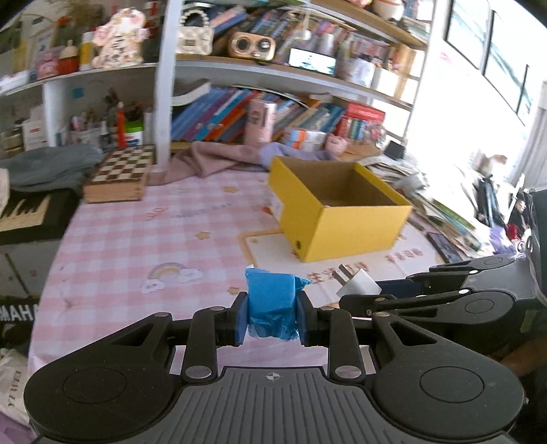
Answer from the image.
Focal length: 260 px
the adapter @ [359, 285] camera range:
21 cm.
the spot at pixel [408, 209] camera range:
48 cm.
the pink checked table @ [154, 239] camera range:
44 cm.
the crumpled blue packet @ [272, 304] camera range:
14 cm.
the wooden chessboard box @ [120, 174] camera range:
52 cm.
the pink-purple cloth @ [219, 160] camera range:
70 cm.
